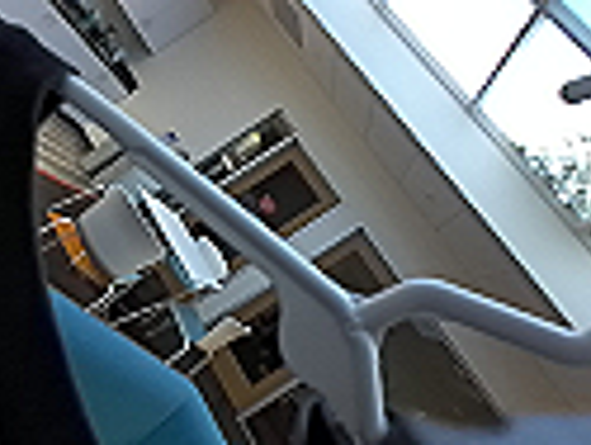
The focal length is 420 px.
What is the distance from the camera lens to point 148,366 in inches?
47.18

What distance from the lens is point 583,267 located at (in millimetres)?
3604

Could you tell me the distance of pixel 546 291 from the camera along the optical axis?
11.698 ft

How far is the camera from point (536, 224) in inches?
146.29

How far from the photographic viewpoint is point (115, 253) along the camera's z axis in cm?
198.6

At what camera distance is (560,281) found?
357.7cm

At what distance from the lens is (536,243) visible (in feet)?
12.107

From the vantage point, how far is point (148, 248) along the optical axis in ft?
6.654

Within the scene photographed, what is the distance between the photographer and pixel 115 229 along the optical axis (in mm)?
1985
